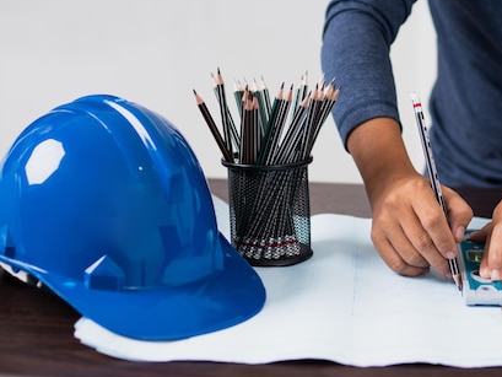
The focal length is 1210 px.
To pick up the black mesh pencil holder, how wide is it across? 3.5 inches
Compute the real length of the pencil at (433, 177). 6.9 inches
